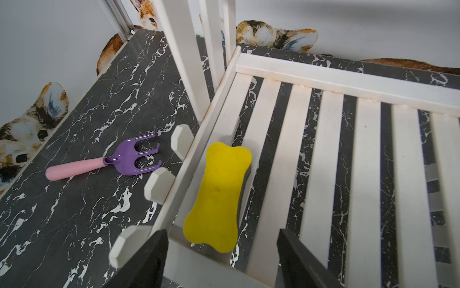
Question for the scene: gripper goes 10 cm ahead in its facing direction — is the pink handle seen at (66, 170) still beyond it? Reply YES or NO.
YES
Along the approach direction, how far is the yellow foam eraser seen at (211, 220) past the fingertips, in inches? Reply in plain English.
The axial distance from the jaws to the yellow foam eraser seen at (211, 220) is 0.7 in.
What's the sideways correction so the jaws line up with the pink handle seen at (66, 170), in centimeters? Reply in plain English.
The lateral move that lines the hand up with the pink handle seen at (66, 170) is 29.2 cm to the left.
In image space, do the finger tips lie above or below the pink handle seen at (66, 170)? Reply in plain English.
In the image, the finger tips are below the pink handle seen at (66, 170).
